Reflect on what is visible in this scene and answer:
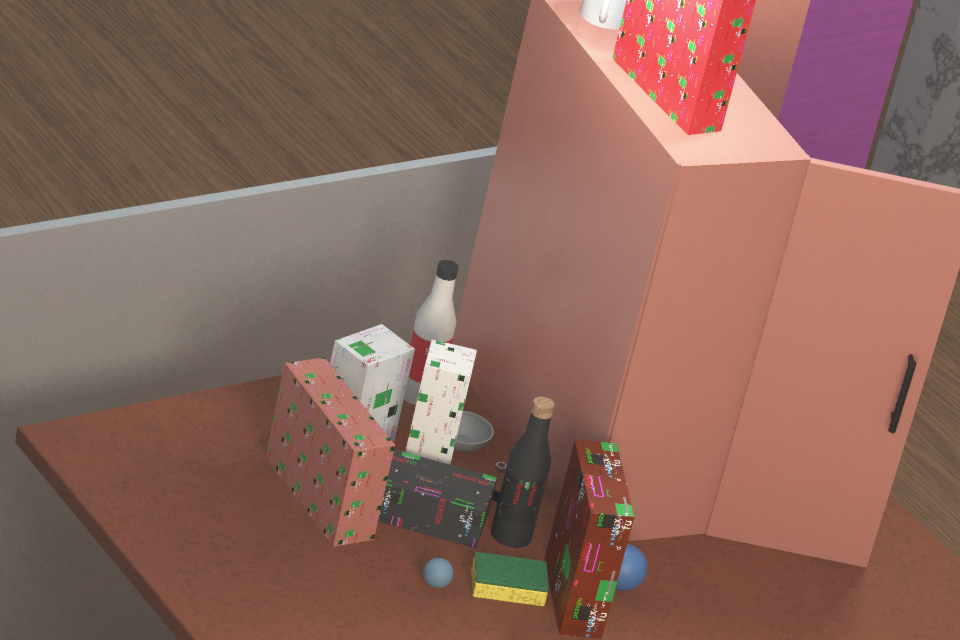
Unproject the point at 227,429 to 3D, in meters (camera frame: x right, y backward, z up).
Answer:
(-0.365, -5.569, -0.158)

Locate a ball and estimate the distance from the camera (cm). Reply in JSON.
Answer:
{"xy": [438, 573], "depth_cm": 531.9}

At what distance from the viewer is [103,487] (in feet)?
17.686

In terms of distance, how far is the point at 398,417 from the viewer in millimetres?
5598

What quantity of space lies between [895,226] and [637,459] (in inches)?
19.77

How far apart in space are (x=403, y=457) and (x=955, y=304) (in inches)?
95.71

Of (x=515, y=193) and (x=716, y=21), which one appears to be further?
(x=515, y=193)

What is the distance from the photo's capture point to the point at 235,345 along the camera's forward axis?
5.909 m

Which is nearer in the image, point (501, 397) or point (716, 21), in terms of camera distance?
point (716, 21)

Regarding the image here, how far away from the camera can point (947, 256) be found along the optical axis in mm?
5305

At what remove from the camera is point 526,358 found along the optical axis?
18.430 ft

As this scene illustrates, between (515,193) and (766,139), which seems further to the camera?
(515,193)

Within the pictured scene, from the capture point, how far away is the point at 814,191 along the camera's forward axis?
526.6 centimetres

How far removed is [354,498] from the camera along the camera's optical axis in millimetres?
5345

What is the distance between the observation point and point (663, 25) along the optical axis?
525.7cm

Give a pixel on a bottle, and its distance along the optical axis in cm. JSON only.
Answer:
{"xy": [432, 324], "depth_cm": 564.4}

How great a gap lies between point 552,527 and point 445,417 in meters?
0.224

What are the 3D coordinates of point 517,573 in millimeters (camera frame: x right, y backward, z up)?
(52, -5359, -353)

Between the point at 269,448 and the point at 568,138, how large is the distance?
0.617 m
